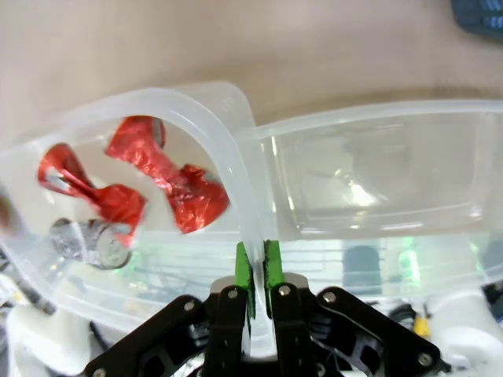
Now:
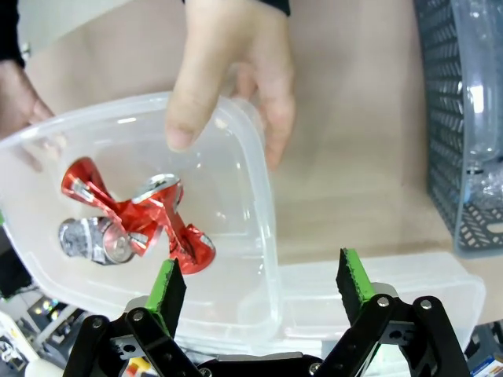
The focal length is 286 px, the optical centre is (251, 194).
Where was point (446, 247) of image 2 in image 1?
[490, 99]
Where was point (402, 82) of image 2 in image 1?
out of view
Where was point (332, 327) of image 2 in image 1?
[359, 218]
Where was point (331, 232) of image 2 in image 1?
[347, 67]
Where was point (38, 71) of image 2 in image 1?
out of view
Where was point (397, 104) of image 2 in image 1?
out of view
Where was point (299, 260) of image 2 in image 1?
[310, 111]
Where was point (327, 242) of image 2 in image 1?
[343, 82]
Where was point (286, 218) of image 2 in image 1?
[287, 52]
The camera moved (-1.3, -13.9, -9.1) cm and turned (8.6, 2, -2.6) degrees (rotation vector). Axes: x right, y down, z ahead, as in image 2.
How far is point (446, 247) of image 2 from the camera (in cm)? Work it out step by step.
In image 1: (490, 99)
Lens distortion: too large to triangulate
Depth by eye ≈ 34.6 cm
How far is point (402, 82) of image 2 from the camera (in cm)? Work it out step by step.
In image 1: out of view, so can't triangulate
Depth by eye ≈ 28.8 cm
